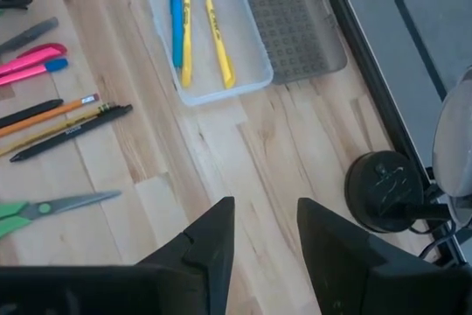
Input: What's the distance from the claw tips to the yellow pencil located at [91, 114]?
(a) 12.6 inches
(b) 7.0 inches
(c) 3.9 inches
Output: a
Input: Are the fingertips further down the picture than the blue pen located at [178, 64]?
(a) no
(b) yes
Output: b
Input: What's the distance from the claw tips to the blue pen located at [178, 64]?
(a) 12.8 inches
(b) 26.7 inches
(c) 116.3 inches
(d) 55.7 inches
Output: a
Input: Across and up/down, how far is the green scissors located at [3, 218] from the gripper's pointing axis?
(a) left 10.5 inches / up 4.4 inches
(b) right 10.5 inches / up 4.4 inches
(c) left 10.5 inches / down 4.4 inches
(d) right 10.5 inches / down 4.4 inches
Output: c
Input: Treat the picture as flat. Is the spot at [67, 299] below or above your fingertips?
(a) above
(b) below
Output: b
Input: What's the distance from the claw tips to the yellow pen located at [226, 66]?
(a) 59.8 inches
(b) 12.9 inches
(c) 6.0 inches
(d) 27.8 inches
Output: b
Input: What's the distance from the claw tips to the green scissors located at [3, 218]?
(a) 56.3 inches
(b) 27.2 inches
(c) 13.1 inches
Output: c
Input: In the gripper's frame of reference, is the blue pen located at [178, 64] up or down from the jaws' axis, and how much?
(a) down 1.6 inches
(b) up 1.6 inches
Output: b
